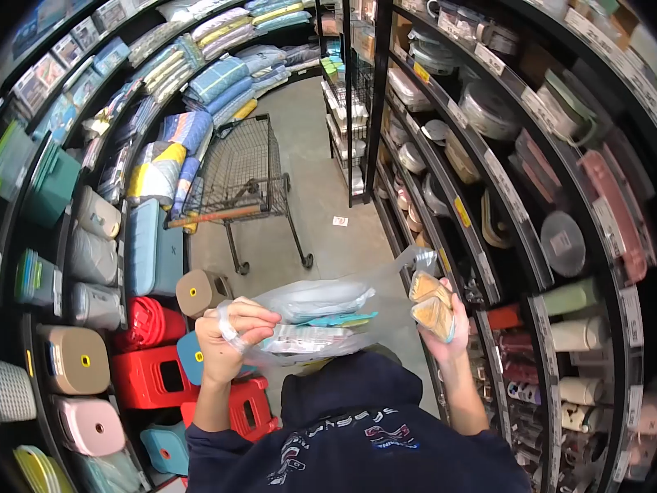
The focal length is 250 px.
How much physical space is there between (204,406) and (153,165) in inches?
75.07

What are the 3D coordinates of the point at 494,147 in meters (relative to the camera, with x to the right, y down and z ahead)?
(0.426, -0.262, 0.510)

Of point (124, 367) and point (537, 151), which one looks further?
point (124, 367)

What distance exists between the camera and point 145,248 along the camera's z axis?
4.233ft

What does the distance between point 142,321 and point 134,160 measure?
1.203m

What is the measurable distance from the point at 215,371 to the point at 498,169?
2.128 feet

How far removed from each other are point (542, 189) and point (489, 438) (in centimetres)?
52.6

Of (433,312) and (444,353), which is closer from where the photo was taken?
(433,312)

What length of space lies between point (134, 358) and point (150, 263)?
1.947 ft

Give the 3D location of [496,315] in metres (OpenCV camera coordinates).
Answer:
(0.513, 0.208, 0.624)

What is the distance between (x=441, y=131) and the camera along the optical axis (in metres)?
0.764

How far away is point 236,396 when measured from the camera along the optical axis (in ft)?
3.536

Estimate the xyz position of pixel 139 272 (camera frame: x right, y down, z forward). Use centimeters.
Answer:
(-118.2, 15.0, 123.9)

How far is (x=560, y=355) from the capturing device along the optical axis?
344mm

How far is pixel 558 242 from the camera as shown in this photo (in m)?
0.330

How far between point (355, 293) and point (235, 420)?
94.6 centimetres

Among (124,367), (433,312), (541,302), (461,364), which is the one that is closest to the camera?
(433,312)

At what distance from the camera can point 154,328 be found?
44.74 inches

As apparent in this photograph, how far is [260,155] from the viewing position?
5.379 ft

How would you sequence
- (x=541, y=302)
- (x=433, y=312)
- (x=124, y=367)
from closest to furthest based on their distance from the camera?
(x=433, y=312) < (x=541, y=302) < (x=124, y=367)

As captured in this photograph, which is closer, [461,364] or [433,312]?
[433,312]

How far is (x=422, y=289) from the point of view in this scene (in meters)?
0.358

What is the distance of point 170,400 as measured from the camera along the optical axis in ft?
3.022
